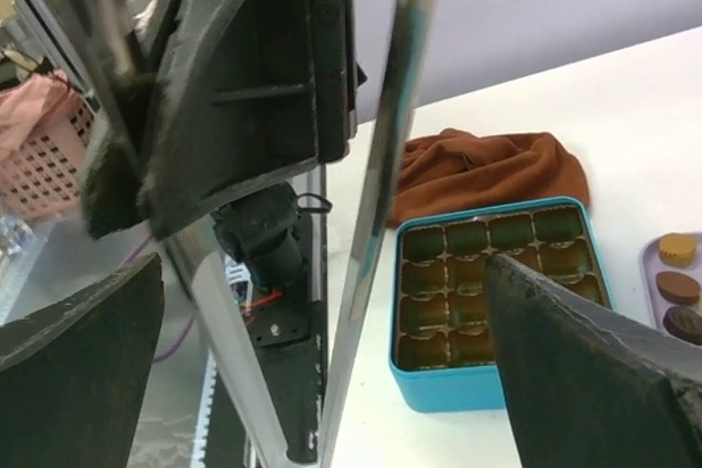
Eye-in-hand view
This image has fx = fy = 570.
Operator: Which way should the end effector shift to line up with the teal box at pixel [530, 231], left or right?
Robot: Right.
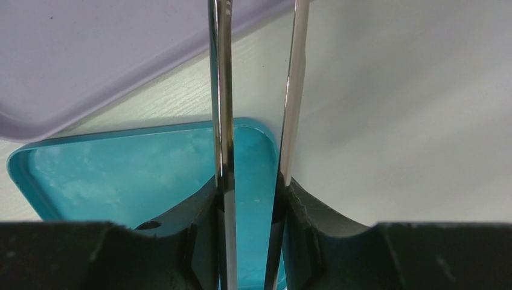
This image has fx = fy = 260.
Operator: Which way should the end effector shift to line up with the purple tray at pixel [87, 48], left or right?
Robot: Left.
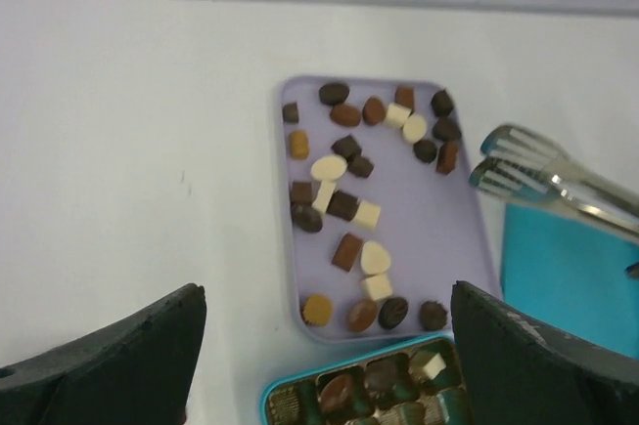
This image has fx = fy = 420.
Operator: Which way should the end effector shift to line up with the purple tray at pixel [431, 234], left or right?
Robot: Right.
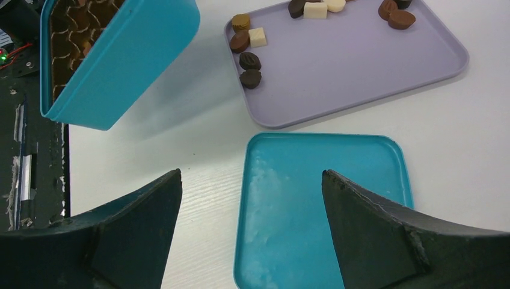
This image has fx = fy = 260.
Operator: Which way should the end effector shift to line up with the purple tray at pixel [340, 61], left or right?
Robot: Right.
